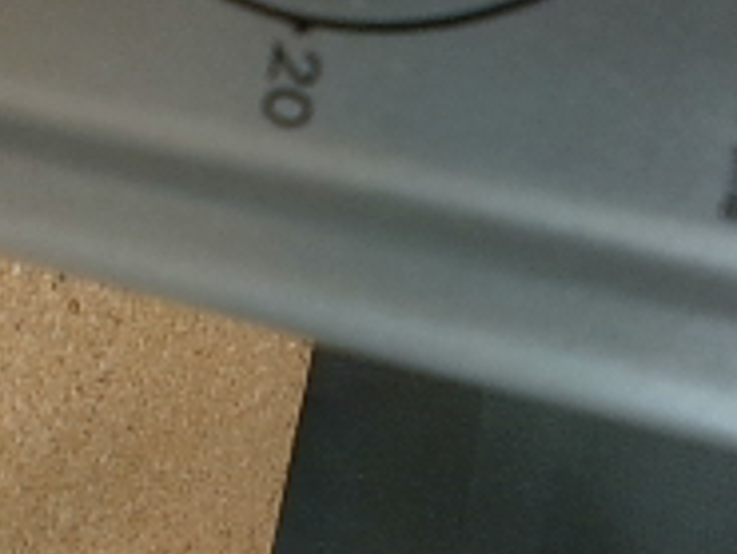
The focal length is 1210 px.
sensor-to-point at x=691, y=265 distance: 60 mm.
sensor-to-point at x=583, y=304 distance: 62 mm.
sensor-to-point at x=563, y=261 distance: 62 mm.
